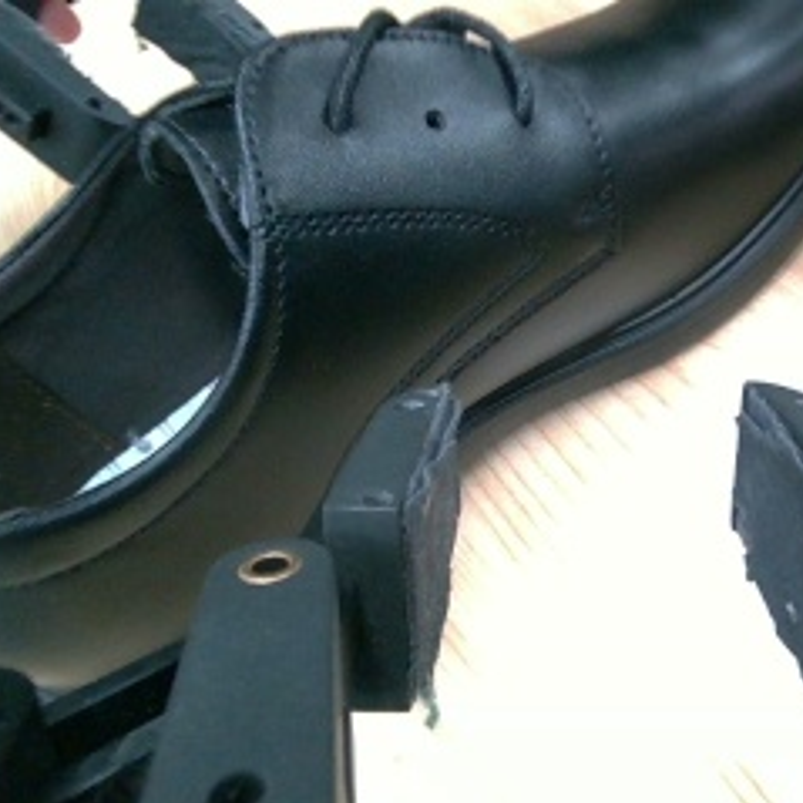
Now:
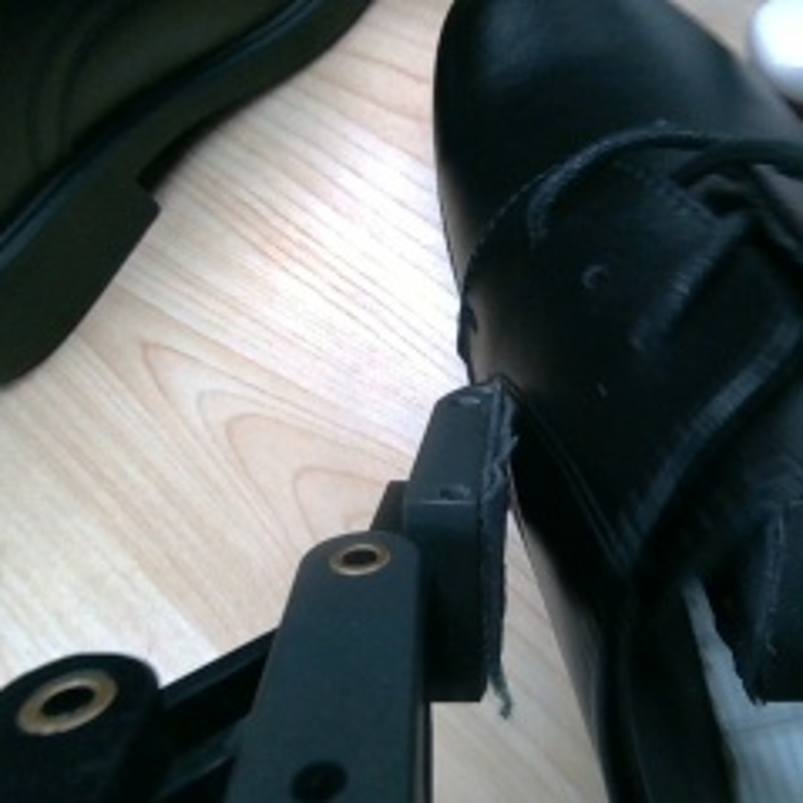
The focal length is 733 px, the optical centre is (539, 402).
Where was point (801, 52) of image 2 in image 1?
out of view
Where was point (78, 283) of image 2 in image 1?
hidden
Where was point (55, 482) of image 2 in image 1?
out of view
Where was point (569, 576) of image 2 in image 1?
on the gripper
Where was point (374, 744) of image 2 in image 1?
on the gripper
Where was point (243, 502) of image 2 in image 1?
out of view
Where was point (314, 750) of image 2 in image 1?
on the gripper
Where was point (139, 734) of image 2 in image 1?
on the gripper
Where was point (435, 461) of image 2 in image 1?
on the gripper
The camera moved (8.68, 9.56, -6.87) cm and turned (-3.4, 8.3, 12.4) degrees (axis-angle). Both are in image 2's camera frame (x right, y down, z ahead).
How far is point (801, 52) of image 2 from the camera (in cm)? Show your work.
Same point in image 1: out of view, so can't triangulate
Depth by eye ≈ 18.5 cm
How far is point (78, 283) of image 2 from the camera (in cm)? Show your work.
Same point in image 1: hidden, so can't triangulate
Depth by eye ≈ 23.5 cm
